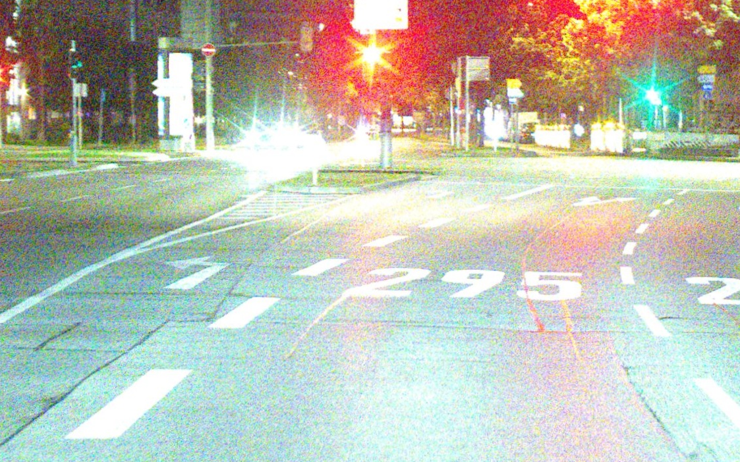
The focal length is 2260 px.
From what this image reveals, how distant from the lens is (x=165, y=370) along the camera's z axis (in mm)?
13918

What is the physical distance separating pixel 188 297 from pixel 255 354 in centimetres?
459

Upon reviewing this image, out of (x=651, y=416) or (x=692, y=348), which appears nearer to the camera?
(x=651, y=416)

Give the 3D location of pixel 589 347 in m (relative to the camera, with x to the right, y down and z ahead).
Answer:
(1.56, 0.82, 16.09)

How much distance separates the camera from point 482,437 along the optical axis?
11.3 metres

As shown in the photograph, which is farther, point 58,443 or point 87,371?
point 87,371

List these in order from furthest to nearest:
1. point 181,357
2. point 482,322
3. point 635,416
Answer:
point 482,322, point 181,357, point 635,416

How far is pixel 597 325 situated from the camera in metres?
17.9

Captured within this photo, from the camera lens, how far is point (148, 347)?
1527 centimetres

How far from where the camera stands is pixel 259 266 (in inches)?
931

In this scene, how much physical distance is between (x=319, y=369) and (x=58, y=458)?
4.01 metres

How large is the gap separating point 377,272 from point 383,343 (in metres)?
7.78

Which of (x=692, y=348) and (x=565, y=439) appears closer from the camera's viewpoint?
(x=565, y=439)

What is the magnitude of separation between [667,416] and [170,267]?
11468mm

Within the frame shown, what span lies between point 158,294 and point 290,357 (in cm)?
478

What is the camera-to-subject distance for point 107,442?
10.9m

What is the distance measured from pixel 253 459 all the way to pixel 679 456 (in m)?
2.03

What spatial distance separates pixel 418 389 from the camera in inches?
519

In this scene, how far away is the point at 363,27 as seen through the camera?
63.4m

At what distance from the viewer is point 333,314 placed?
1847 centimetres

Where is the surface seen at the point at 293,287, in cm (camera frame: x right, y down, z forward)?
(-71, 52, 2091)

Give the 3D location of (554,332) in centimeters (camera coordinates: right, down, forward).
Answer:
(141, 77, 1733)

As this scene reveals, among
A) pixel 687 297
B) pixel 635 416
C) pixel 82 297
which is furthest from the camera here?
pixel 687 297
